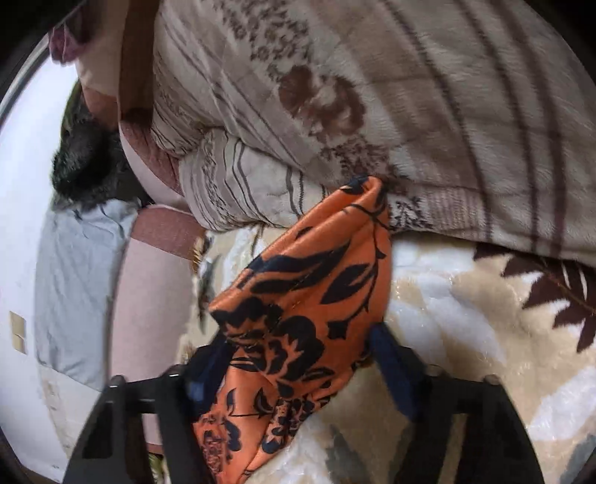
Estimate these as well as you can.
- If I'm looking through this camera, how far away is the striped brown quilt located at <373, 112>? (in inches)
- 3.5 inches
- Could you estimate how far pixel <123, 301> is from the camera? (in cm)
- 47.4 centimetres
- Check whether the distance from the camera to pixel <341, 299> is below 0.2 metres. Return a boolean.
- true
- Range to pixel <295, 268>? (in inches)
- 3.5 inches
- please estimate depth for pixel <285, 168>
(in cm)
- 21.0 centimetres
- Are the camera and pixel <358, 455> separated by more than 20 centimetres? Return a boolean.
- false
